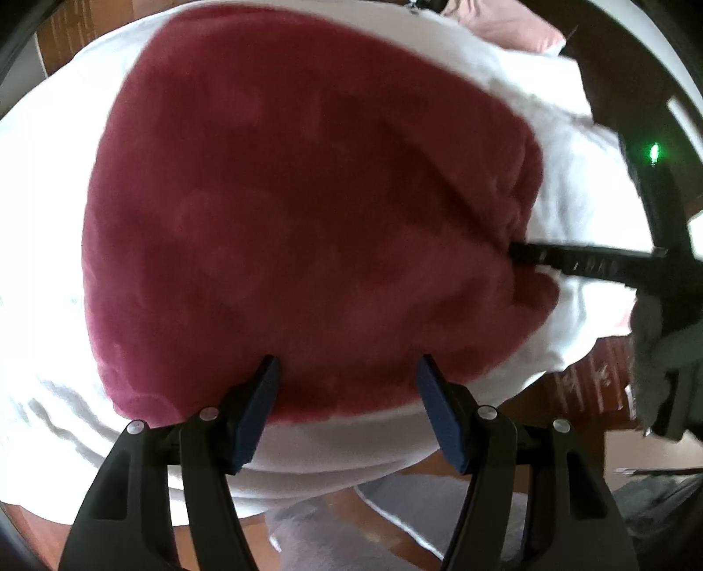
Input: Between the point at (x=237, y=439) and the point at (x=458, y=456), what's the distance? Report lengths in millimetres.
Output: 68 millimeters
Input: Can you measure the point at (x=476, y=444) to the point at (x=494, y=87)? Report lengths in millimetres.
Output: 551 millimeters
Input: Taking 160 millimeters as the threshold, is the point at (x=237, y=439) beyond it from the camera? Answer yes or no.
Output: no
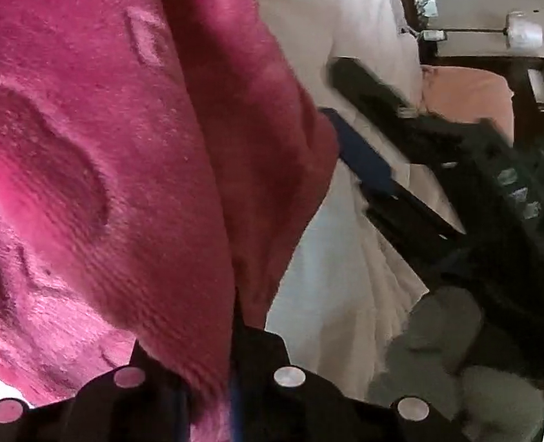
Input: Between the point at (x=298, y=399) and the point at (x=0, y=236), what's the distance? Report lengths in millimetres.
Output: 144 millimeters
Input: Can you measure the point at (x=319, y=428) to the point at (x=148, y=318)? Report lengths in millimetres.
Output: 44 millimeters
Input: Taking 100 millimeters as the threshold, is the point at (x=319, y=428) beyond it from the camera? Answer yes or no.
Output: no
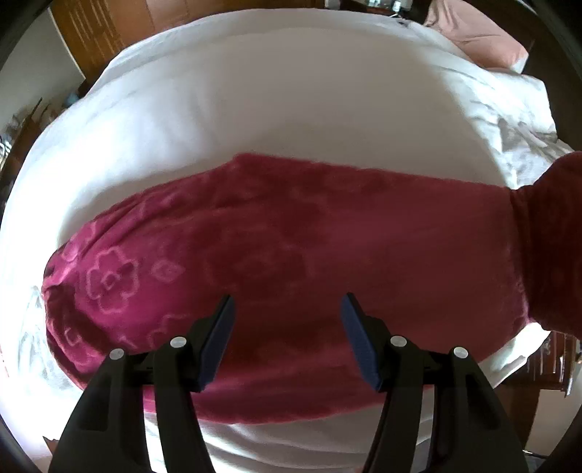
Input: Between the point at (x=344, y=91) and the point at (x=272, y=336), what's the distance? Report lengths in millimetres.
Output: 351 millimeters
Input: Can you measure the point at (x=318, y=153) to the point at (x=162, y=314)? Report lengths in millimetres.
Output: 258 millimeters
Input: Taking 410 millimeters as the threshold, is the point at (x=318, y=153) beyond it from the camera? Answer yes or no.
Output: no
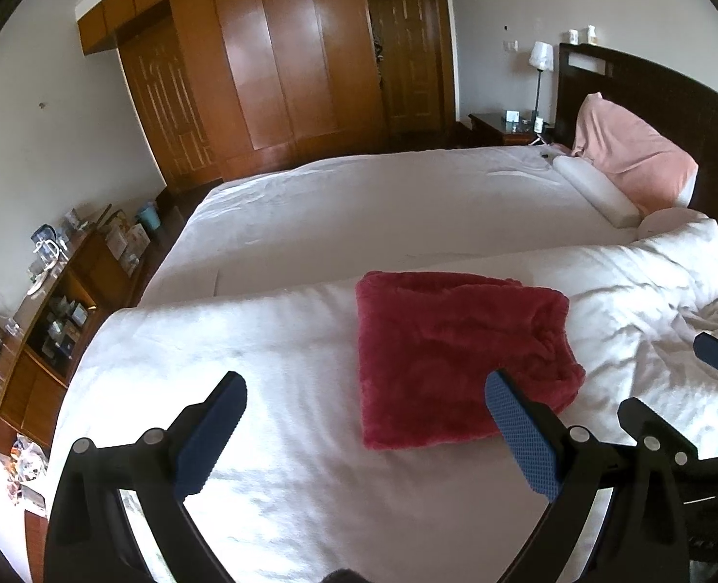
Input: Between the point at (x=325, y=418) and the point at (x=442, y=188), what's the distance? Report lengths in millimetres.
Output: 1006 millimeters
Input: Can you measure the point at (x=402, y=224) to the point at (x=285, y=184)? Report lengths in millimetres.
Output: 693 millimeters
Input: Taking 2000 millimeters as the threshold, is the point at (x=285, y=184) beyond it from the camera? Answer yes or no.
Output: no
